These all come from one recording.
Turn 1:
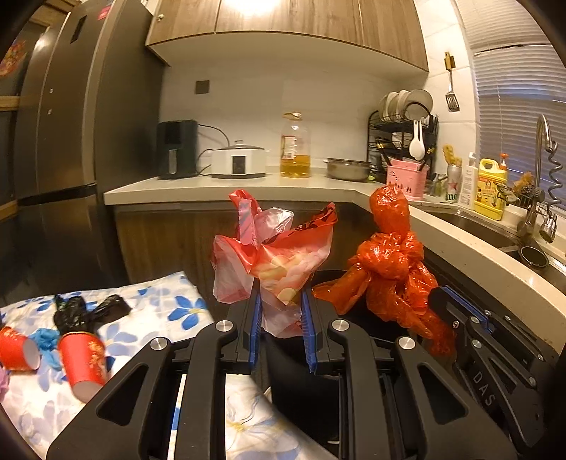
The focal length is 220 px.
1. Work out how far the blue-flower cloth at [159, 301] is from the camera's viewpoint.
38.3 cm
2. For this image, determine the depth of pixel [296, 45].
83.9 cm
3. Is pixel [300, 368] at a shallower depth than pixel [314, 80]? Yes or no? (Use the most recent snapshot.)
Yes
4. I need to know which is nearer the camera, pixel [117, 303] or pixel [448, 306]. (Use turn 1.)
Pixel [448, 306]
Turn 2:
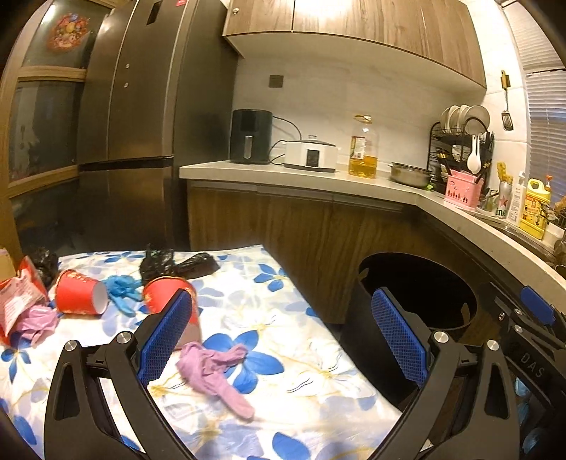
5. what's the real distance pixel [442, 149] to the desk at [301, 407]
148.7 cm
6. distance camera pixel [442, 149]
103.2 cm
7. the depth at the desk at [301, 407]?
17.5 cm
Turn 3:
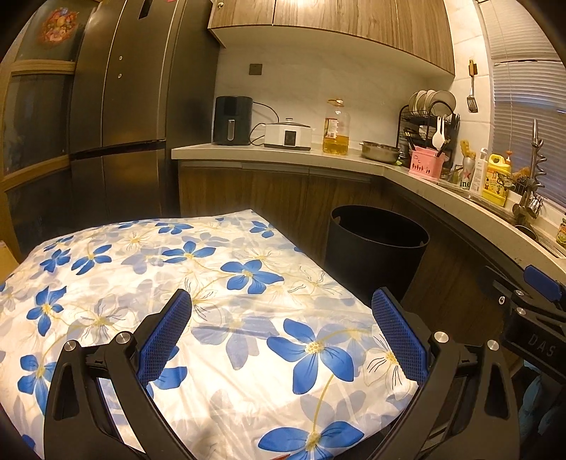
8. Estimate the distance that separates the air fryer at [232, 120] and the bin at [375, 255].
107.3 cm
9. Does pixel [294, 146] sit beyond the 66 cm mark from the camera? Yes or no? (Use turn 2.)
Yes
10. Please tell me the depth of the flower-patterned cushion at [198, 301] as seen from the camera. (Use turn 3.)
27.9 cm
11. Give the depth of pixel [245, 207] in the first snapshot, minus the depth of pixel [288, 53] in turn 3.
-98.3 cm
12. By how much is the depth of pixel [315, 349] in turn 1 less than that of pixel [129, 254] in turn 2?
36.5 cm
